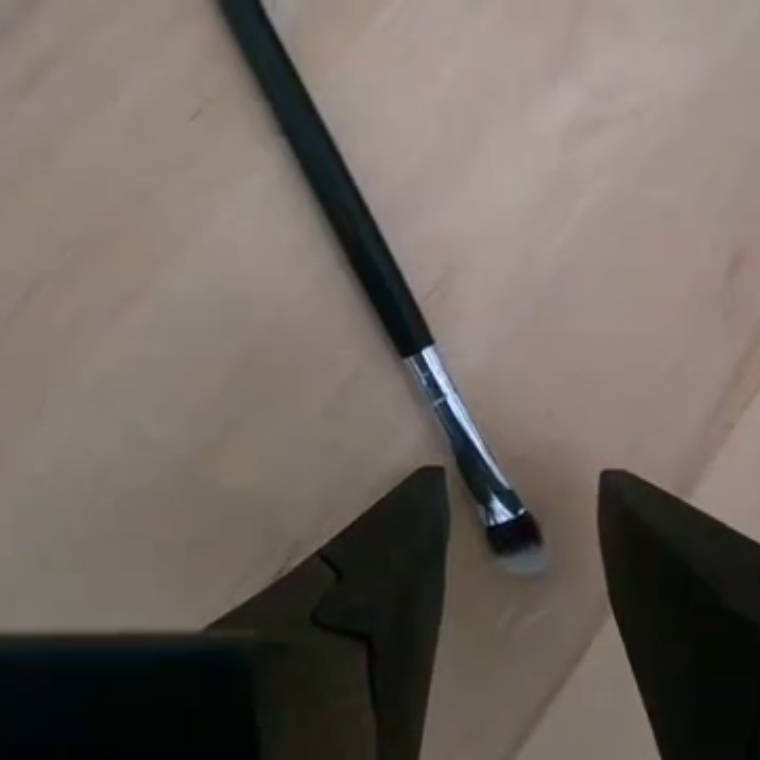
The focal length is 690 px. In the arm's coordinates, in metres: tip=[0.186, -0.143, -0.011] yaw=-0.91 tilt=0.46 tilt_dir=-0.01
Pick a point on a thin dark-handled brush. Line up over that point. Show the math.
Thin dark-handled brush: at (509, 524)
Spot straight below the gripper: (524, 505)
Gap right in the image ≈ -0.002 m
Gap up in the image ≈ -0.003 m
Image right, in the arm's axes = (cos(yaw), sin(yaw)) = (cos(-0.91), sin(-0.91)) = (0.614, -0.790)
Image up, in the arm's axes = (-sin(yaw), cos(yaw)) = (0.790, 0.614)
Move = gap right × image right + gap up × image up = -0.002 × (0.614, -0.790) + (-0.003) × (0.790, 0.614) = (-0.004, 0.000) m
New position = tip + move = (0.186, -0.143) + (-0.004, 0.000) = (0.182, -0.143) m
Length of the move = √((-0.004)² + 0.000²) = 0.004 m
Lined up to begin with (within 0.02 m)? 0.004 < 0.02, so yes
